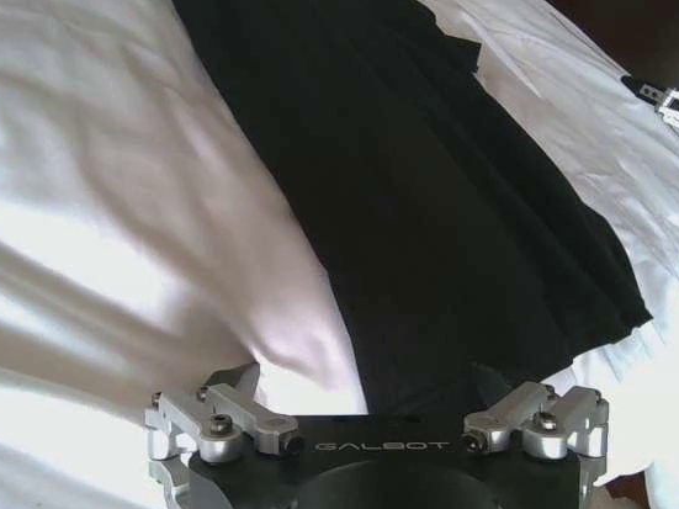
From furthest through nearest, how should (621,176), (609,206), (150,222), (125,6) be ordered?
(621,176)
(609,206)
(125,6)
(150,222)

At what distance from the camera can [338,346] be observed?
22.1 centimetres

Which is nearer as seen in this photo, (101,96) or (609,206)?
(101,96)

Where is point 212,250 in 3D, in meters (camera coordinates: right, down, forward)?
(-0.053, -0.001, 0.204)

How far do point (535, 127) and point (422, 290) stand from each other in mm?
477

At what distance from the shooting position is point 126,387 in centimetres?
15.9

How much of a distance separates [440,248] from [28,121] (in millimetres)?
224

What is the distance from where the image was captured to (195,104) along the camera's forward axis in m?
0.26

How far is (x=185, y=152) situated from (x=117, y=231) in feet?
0.19

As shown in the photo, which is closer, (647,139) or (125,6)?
(125,6)

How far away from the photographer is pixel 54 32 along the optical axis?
0.23m

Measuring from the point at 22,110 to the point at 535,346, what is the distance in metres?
0.30

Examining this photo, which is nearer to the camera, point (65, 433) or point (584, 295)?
point (65, 433)

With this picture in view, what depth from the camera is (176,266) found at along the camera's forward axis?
190 millimetres

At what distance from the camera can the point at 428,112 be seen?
0.44 meters

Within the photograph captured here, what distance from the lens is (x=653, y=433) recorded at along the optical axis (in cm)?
54.1

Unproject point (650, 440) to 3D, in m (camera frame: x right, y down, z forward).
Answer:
(0.354, 0.212, 0.544)

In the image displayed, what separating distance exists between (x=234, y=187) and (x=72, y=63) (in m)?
0.09

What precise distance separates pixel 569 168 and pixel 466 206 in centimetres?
36.4

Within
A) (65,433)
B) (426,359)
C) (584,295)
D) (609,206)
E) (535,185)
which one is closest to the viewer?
(65,433)

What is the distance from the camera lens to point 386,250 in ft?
0.91

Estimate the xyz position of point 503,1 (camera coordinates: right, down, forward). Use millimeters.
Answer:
(333, -513, 985)

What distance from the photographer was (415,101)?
1.449 feet
